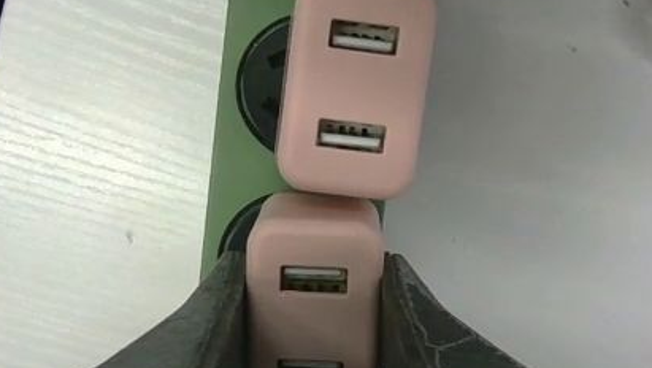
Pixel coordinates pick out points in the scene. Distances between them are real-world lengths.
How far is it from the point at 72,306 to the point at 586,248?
0.16 metres

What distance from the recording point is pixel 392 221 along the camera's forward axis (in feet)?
0.68

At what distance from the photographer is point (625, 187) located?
0.686 ft

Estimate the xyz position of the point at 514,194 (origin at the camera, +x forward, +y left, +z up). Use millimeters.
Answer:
(208, -57, -3)

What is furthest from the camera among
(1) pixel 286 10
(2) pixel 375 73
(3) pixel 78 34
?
(3) pixel 78 34

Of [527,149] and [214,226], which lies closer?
[214,226]

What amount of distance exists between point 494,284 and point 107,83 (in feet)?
0.43

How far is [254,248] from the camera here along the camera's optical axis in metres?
0.13

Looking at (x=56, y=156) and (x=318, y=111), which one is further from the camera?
(x=56, y=156)

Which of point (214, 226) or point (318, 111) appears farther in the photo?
point (214, 226)

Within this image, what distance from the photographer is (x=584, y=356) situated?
0.22 meters

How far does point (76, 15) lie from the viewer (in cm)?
19.5

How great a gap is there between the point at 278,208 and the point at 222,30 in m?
0.08

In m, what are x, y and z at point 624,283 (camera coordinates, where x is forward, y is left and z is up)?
(0.213, -0.093, -0.031)

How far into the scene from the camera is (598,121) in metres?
0.21

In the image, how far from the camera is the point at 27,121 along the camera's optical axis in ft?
0.65

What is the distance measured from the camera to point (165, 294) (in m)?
0.21

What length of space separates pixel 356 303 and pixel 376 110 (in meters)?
0.04

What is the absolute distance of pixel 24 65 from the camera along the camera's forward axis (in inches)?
7.74

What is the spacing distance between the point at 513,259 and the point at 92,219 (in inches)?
5.02

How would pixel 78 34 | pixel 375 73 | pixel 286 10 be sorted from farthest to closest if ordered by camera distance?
pixel 78 34, pixel 286 10, pixel 375 73

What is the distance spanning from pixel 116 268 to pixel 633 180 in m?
0.16

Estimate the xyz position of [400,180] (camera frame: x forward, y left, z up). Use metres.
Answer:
(0.126, -0.014, 0.001)
